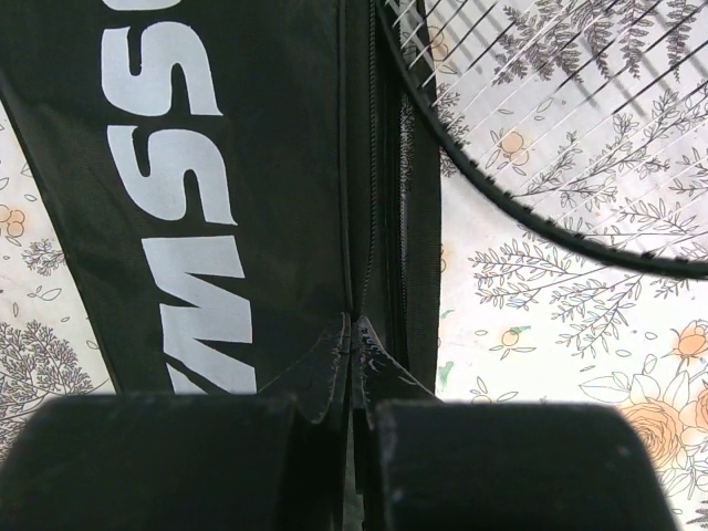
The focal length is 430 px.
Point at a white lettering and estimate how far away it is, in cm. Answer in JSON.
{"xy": [170, 43], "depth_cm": 16.5}
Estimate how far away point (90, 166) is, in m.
0.177
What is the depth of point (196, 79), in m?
0.164
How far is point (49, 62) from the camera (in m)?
0.174
